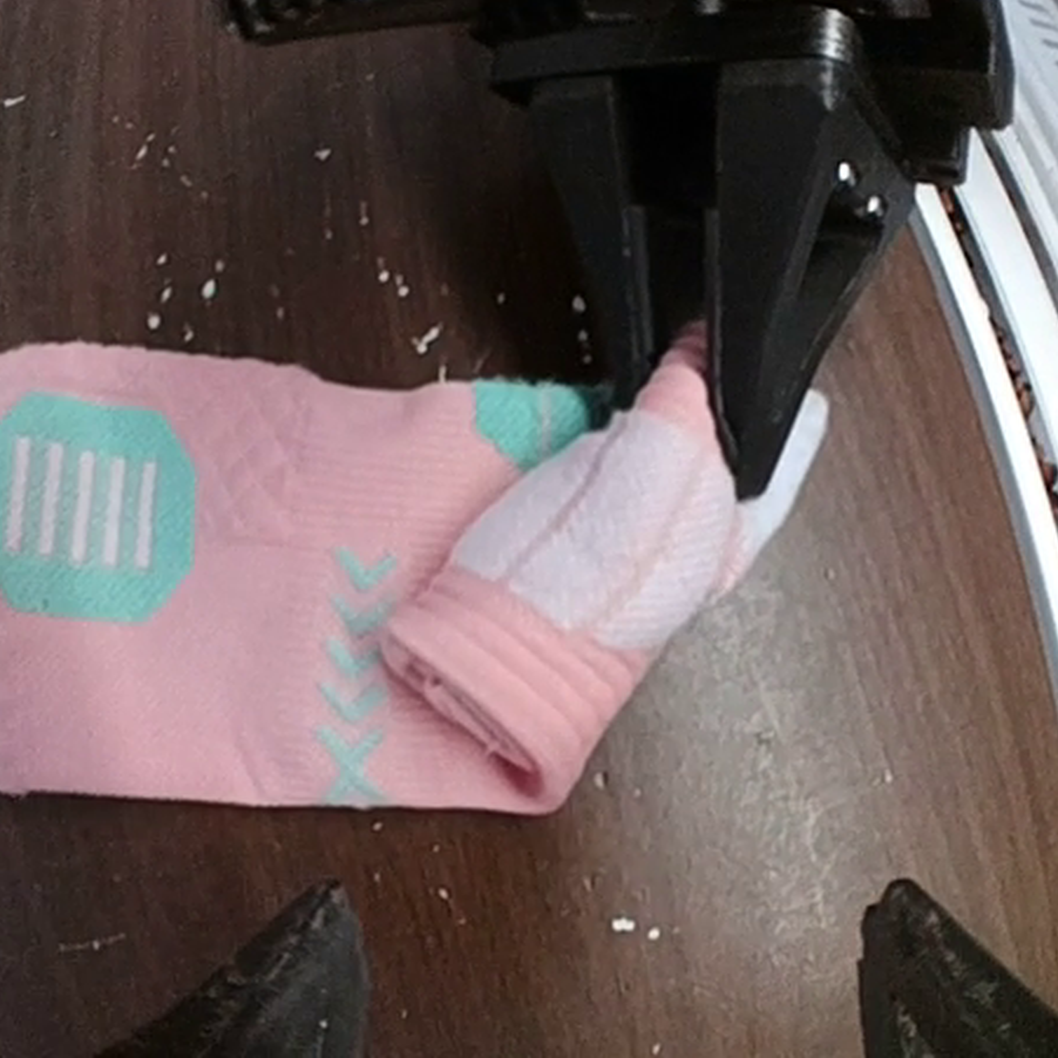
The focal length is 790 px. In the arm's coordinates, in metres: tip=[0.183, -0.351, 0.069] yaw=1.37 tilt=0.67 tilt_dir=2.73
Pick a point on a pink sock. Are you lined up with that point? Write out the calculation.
Pink sock: at (188, 613)
Going straight down, the gripper lands at: (563, 842)
Gap right in the image ≈ -0.079 m
Gap up in the image ≈ 0.044 m
Image right, in the arm's axes = (cos(yaw), sin(yaw)) = (cos(1.37), sin(1.37)) = (0.199, 0.980)
Image up, in the arm's axes = (-sin(yaw), cos(yaw)) = (-0.980, 0.199)
Move = gap right × image right + gap up × image up = -0.079 × (0.199, 0.980) + 0.044 × (-0.980, 0.199) = (-0.059, -0.069) m
Goal = tip + move = (0.183, -0.351) + (-0.059, -0.069) = (0.124, -0.420) m
Distance to move = √((-0.059)² + (-0.069)²) = 0.091 m
Lined up (within 0.02 m)? 0.091 ≥ 0.02, so no
